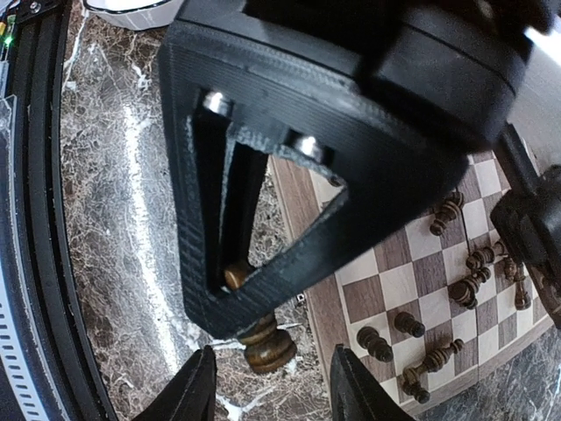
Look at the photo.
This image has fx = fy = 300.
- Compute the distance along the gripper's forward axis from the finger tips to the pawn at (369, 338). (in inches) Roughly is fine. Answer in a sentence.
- Measured along the approach axis, the fingertips are short of the pawn at (369, 338) by 3 inches.
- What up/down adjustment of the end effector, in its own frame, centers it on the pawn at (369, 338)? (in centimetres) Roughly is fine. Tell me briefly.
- Move 8 centimetres down.
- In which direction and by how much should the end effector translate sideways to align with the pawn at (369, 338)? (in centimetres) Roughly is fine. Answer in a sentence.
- The off-center distance of the pawn at (369, 338) from the gripper centerline is 7 centimetres to the right.
